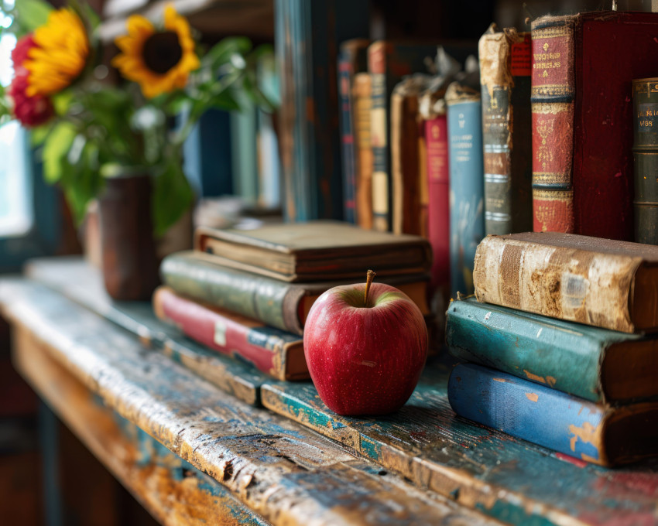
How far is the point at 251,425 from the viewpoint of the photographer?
0.64 m

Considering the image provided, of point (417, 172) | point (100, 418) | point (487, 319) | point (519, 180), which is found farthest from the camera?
point (100, 418)

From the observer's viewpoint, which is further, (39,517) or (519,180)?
(39,517)

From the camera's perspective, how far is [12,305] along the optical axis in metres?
1.30

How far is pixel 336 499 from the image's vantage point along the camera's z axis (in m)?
0.47

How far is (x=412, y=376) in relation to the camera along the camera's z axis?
0.58 metres

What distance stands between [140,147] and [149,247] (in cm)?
18

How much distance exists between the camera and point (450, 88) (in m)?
0.72

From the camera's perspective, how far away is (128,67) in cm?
104

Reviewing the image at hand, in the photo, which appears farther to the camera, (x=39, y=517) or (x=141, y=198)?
(x=39, y=517)

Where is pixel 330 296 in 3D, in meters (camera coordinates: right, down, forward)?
(0.00, 0.03, 0.58)

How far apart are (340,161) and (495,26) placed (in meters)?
0.38

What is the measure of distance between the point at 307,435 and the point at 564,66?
37cm

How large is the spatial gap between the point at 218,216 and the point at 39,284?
45 centimetres

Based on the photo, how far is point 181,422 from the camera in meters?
0.64

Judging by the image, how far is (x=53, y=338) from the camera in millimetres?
1039

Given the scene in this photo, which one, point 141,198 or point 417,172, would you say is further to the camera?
point 141,198

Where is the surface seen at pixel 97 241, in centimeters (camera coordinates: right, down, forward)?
(-46, -4, 143)

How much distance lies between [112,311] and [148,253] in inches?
4.6

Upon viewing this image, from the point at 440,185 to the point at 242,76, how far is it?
1.51 feet

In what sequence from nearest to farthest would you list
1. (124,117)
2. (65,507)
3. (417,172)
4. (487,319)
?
(487,319) → (417,172) → (124,117) → (65,507)

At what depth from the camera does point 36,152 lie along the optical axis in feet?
5.42

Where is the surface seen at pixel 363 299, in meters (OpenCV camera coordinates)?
(0.03, 0.03, 0.59)
